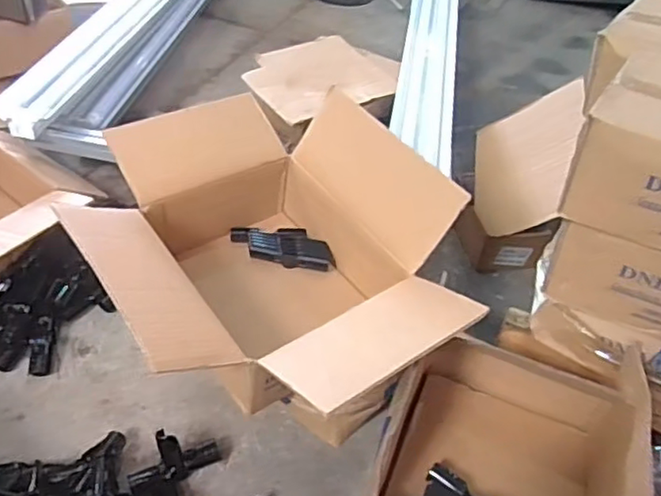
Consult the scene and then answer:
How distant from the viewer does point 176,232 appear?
959 millimetres

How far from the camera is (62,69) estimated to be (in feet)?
4.173

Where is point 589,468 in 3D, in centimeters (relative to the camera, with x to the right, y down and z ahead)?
(37.9, 32.3, 92.5)

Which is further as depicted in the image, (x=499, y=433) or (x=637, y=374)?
(x=499, y=433)

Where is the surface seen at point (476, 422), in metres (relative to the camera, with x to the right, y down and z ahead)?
(0.226, 0.270, 0.971)

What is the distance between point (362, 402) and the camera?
0.918 meters

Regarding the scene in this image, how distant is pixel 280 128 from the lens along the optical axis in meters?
1.362

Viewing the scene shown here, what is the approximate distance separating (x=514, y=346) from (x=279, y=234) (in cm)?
41.4

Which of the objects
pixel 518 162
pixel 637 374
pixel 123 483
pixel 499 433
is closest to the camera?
pixel 637 374

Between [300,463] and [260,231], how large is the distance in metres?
0.373

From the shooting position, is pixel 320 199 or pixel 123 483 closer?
pixel 123 483

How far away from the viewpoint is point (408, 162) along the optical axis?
868 millimetres

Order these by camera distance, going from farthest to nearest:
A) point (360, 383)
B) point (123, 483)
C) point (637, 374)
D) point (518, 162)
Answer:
point (518, 162) → point (123, 483) → point (637, 374) → point (360, 383)

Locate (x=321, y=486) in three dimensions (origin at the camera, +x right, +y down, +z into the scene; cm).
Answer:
(-1.3, 35.2, 91.8)

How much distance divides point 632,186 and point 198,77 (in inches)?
49.77

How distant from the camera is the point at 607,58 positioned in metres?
0.925

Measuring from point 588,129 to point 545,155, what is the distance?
1.609ft

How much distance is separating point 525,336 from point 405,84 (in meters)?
0.670

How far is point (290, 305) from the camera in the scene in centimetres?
98.2

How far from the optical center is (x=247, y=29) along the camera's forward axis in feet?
6.349

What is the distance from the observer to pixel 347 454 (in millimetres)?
952

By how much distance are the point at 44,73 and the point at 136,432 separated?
2.516 ft

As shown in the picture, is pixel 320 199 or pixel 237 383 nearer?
pixel 237 383
